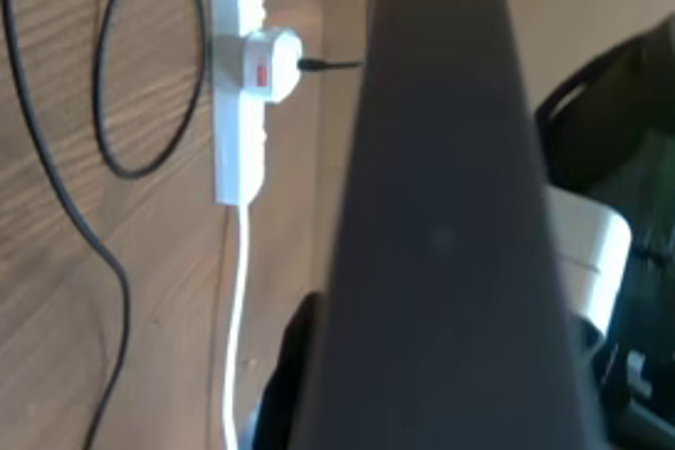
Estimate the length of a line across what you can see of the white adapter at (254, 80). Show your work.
Physical span ≈ 6.5 cm
Endpoints: (212, 81), (296, 80)
Span in the image = √((296 − 212)² + (81 − 80)²) = 84 px
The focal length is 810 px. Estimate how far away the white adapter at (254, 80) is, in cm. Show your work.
Distance = focal length × physical span / span in the image = 810 × 6.5 / 84 = 62.7 cm
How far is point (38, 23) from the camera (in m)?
0.389
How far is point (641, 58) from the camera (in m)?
0.224
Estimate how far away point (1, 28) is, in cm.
36.2
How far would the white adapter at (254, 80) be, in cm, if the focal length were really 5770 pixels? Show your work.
Distance = focal length × physical span / span in the image = 5770 × 6.5 / 84 = 446.5 cm
